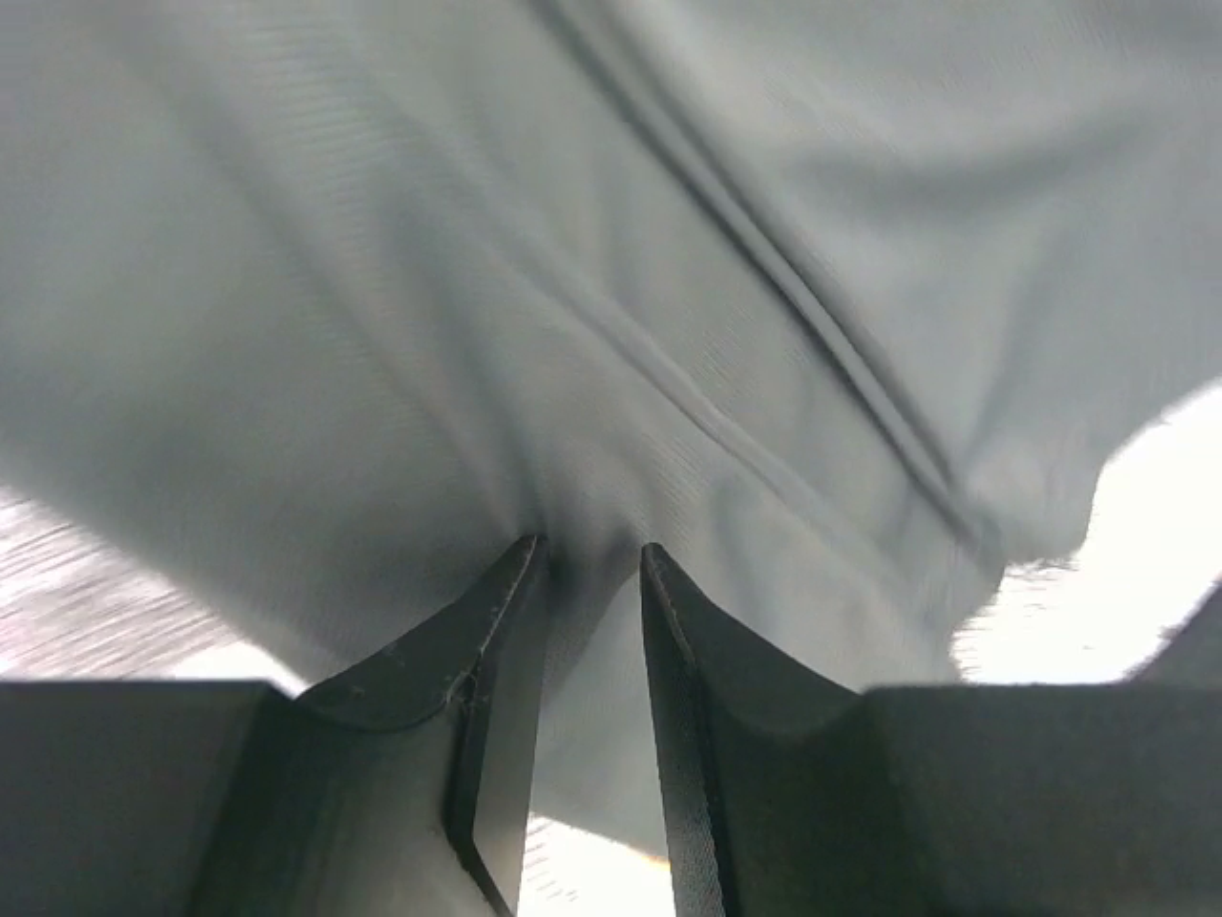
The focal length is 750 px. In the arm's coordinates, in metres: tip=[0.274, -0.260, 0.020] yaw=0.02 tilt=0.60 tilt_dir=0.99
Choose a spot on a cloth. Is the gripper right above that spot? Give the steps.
Cloth: at (787, 291)
Where the gripper would land: (581, 546)
Error right in the picture ~ 0.042 m
Error up in the picture ~ 0.049 m
Picture right, in the arm's axes = (cos(yaw), sin(yaw)) = (cos(0.02), sin(0.02)) = (1.000, 0.020)
Picture up, in the arm's axes = (-sin(yaw), cos(yaw)) = (-0.020, 1.000)
Move = error right * picture right + error up * picture up = 0.042 * (1.000, 0.020) + 0.049 * (-0.020, 1.000) = (0.041, 0.050) m
Target = tip + move = (0.274, -0.260) + (0.041, 0.050) = (0.315, -0.210) m
Length of the move = sqrt(0.041**2 + 0.050**2) = 0.065 m
Lined up (within 0.02 m)? 0.065 >= 0.02, so no
